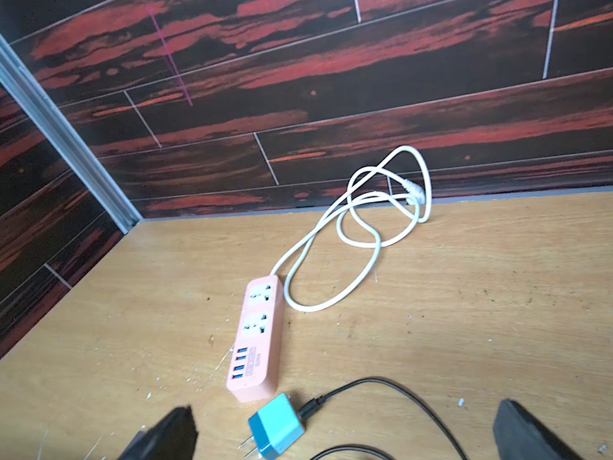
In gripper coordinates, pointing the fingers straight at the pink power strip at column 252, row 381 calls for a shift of 97 mm to the left and 200 mm down.
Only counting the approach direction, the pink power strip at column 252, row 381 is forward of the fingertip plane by 186 mm.
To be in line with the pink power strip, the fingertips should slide 97 mm to the left.
